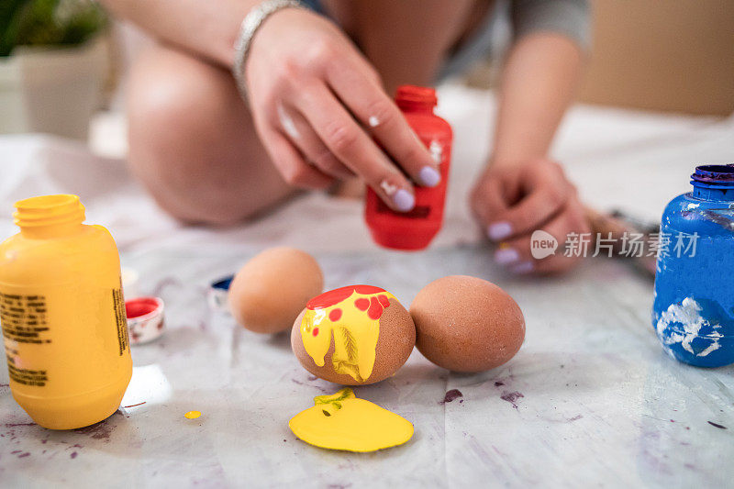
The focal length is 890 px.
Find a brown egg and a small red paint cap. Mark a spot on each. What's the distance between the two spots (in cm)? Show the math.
Brown egg: pixel (353, 335), depth ≈ 37.3 cm
Small red paint cap: pixel (144, 319), depth ≈ 42.7 cm
Gap in the image plane ≈ 10.1 cm
Depth gap = 42.7 − 37.3 = 5.4 cm
Total distance = √(gap in the image plane² + depth gap²) = √(10.1² + 5.4²) = 11.5 cm
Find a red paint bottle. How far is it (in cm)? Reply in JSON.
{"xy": [427, 197], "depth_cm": 46.0}
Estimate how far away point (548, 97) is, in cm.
58.7
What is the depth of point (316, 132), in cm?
45.4
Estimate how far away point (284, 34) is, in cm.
45.3
